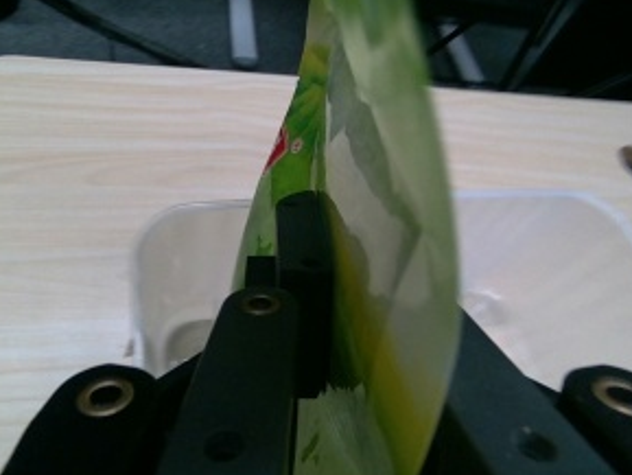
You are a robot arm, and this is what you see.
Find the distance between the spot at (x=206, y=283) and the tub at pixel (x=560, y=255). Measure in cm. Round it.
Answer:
Approx. 19 cm
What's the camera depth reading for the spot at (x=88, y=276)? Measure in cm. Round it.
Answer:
Approx. 25 cm
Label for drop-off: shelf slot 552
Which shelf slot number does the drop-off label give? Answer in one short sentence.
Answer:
The label gives shelf slot 552.
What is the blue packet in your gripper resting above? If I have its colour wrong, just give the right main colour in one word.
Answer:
Green
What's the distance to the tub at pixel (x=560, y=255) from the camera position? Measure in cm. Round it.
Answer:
Approx. 27 cm
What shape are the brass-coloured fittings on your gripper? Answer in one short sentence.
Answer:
They are round, like small rings.
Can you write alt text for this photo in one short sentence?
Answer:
A black robot gripper holds a thin, shiny packet over a clear plastic container on a pale wood-grain table.
